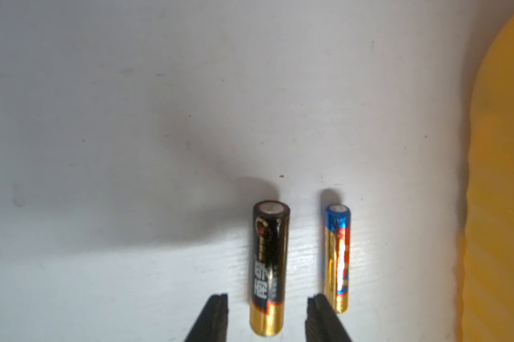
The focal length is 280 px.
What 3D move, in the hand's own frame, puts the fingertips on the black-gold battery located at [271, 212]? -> 0.001 m right, 0.022 m up, 0.019 m forward
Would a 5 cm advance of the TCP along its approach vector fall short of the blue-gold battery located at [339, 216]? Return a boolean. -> false
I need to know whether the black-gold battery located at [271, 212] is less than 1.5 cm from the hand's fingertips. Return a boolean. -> false
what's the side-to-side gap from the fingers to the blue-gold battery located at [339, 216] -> 0.027 m right
